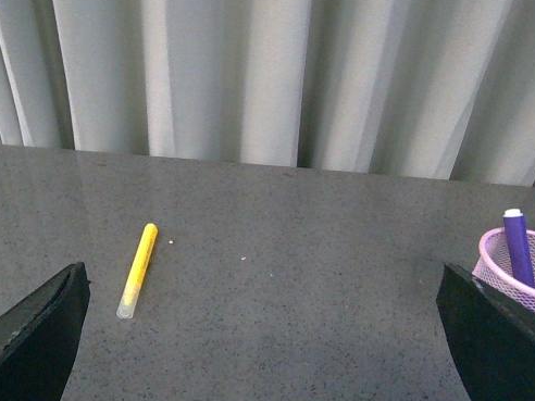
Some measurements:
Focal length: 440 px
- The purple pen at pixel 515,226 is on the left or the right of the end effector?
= right
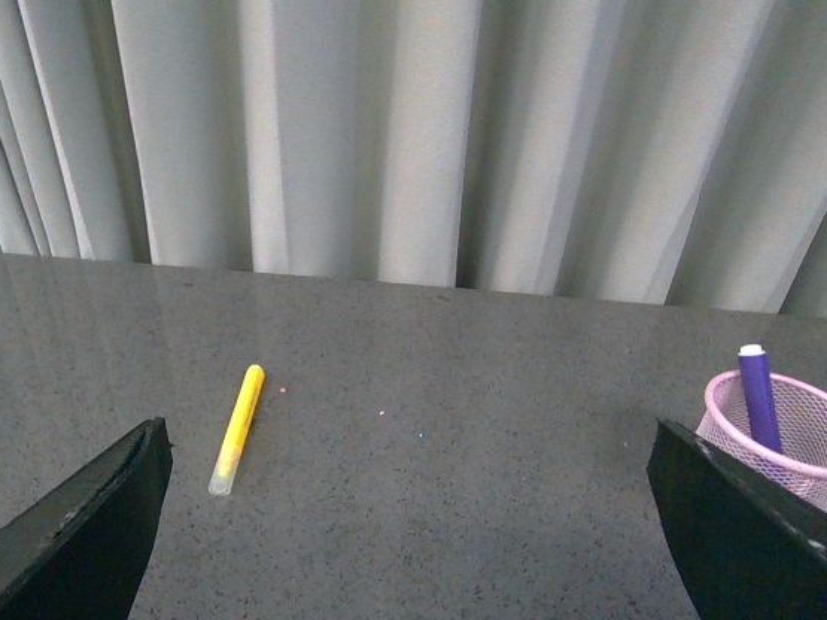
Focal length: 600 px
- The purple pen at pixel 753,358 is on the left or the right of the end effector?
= right
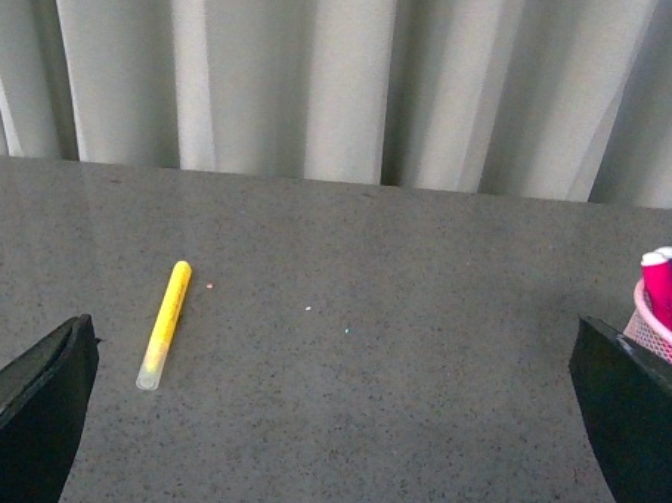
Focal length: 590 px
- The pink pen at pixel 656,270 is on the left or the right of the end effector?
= right
